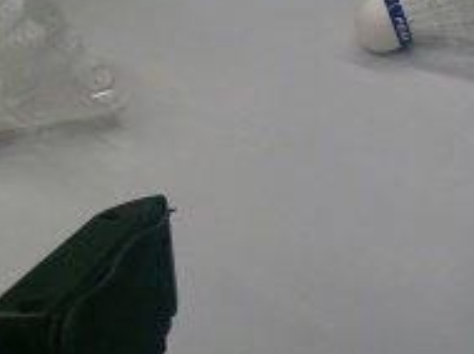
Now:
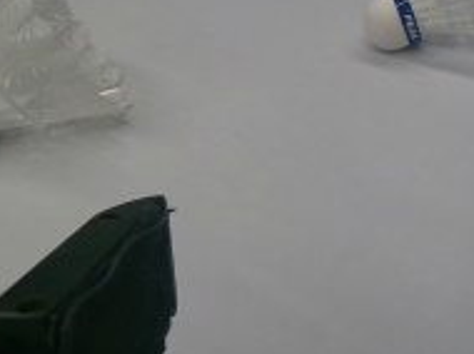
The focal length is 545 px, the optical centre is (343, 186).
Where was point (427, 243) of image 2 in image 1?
[419, 242]
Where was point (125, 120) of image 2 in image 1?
[118, 122]
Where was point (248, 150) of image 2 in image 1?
[241, 152]
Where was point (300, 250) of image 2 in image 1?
[293, 251]
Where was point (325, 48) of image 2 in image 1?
[317, 50]
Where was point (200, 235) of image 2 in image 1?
[194, 236]
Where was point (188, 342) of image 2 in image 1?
[182, 343]
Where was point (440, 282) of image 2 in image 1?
[432, 282]
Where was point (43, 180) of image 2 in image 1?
[36, 183]
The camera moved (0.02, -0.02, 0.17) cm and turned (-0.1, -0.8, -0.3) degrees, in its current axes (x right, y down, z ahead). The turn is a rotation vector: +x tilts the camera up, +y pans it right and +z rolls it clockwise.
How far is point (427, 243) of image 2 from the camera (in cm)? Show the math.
Match in image 1: (419, 242)
Lens distortion: small
Corrected for the turn = (419, 242) rotated by (0.1, 0.8, 0.3) degrees = (426, 242)
Parallax in x = 426 - 427 = -1 px, too small to triangulate
Depth by eye ≈ 17.3 cm
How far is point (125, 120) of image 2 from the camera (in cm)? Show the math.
Match in image 1: (118, 122)
Lens distortion: small
Corrected for the turn = (118, 122) rotated by (0.1, 0.8, 0.3) degrees = (127, 120)
Parallax in x = 127 - 125 = 2 px, too small to triangulate
Depth by eye ≈ 22.8 cm
